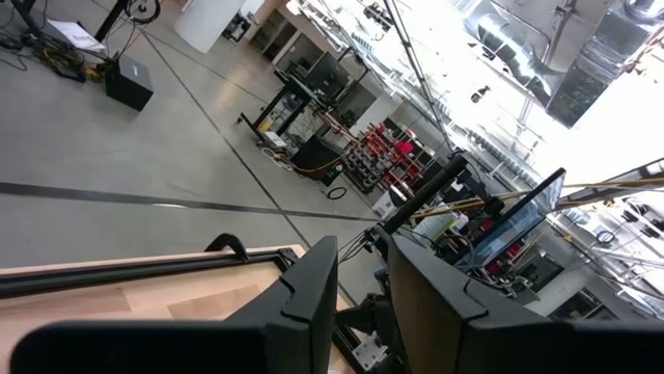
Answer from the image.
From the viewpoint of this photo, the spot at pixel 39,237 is 1.46 meters away.
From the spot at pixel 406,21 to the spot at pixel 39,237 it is 4.93 meters.
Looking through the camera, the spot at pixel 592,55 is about 2.79 meters away.
